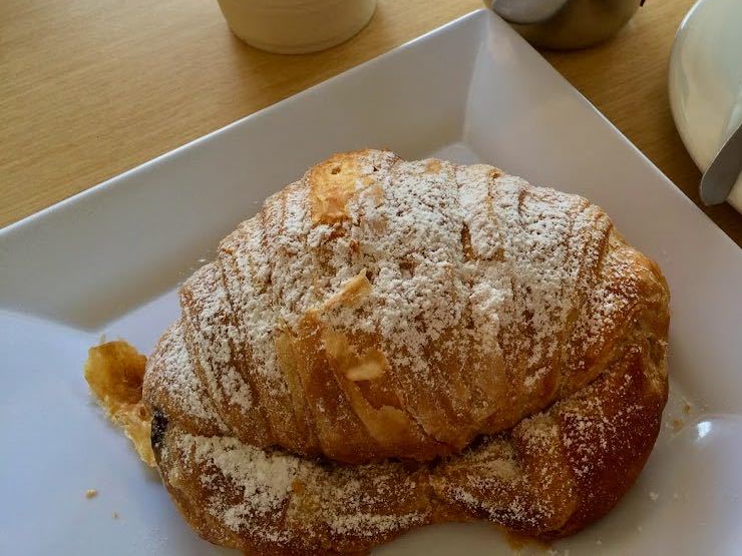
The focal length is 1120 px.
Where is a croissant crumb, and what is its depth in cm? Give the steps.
Pixel: (122, 391)
Edges: (106, 343), (148, 465)
Size in the image = √((148 − 106)² + (465 − 343)²) = 129 px
Actual size ≈ 3.9 cm
Distance = focal length × actual size ÷ size in the image = 1120 × 3.9 ÷ 129 = 33.9 cm
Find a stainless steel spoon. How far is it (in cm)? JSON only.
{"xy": [739, 143], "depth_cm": 35.1}
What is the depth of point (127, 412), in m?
0.337
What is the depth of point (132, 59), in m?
0.442
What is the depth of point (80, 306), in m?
0.365
